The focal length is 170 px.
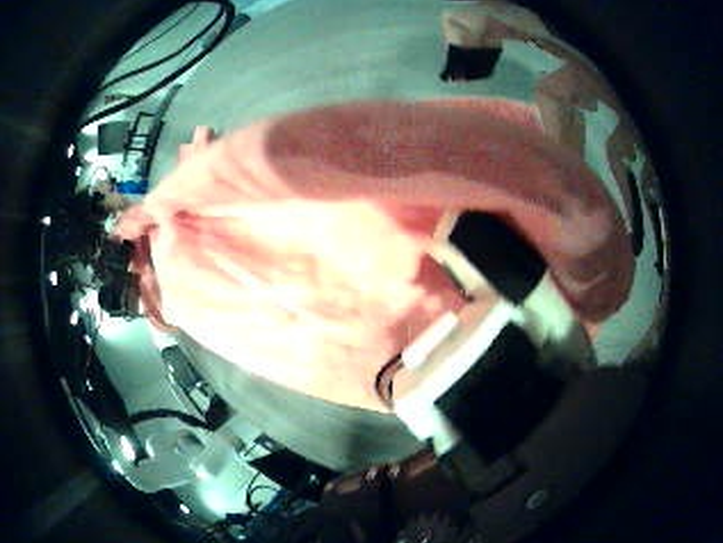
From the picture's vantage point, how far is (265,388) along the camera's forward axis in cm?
19.3

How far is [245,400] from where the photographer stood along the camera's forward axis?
24.1 cm

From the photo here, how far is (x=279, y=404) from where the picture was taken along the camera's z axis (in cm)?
19.2

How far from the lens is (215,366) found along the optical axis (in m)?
0.256

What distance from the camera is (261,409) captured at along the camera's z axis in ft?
0.734

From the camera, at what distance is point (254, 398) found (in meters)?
0.219
